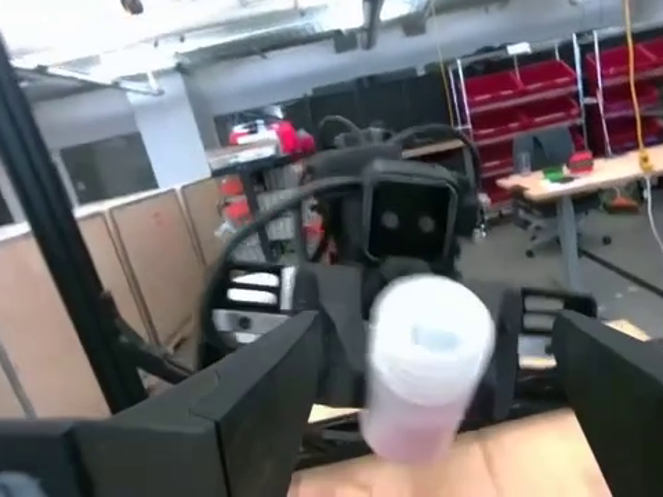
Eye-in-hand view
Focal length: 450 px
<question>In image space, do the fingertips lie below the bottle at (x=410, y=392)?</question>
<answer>no</answer>
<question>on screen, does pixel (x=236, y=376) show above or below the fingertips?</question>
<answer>below</answer>
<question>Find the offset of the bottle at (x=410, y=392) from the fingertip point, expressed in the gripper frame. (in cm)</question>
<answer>left 0.5 centimetres / down 3.1 centimetres / forward 1.4 centimetres</answer>
